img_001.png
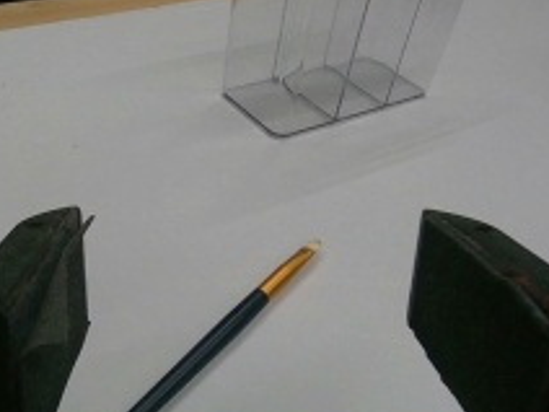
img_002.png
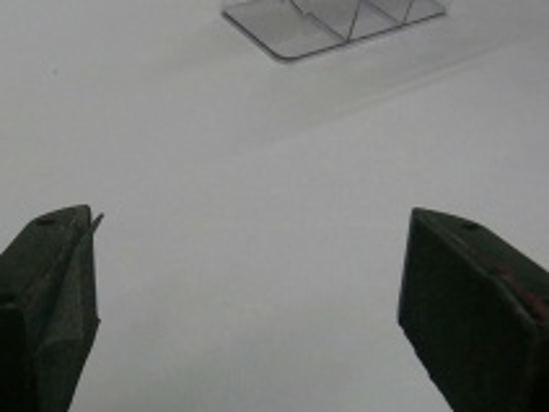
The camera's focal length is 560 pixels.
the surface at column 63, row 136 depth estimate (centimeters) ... 22.1
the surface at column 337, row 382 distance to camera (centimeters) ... 17.0
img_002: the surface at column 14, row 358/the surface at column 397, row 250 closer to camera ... surface at column 14, row 358
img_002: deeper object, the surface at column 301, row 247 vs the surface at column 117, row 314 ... surface at column 301, row 247
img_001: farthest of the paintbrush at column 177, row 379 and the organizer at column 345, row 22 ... organizer
